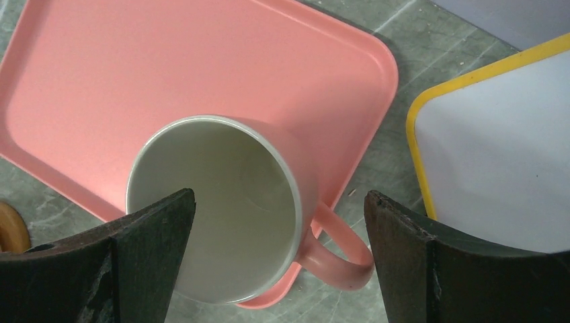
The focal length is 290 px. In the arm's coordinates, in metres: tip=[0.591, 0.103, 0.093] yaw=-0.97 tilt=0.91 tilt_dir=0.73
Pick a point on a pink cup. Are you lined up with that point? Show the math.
Pink cup: at (234, 158)
Spot straight below the gripper: (299, 187)
Gap right in the image ~ -0.041 m
Gap up in the image ~ 0.020 m
Image right, in the arm's axes = (cos(yaw), sin(yaw)) = (cos(-0.97), sin(-0.97)) = (0.565, -0.825)
Image up, in the arm's axes = (-sin(yaw), cos(yaw)) = (0.825, 0.565)
Move = gap right * image right + gap up * image up = -0.041 * (0.565, -0.825) + 0.020 * (0.825, 0.565) = (-0.007, 0.045) m
Target = tip + move = (0.591, 0.103) + (-0.007, 0.045) = (0.584, 0.148) m
Length of the move = sqrt((-0.007)**2 + 0.045**2) = 0.046 m
Lined up (within 0.02 m)? 0.046 >= 0.02, so no
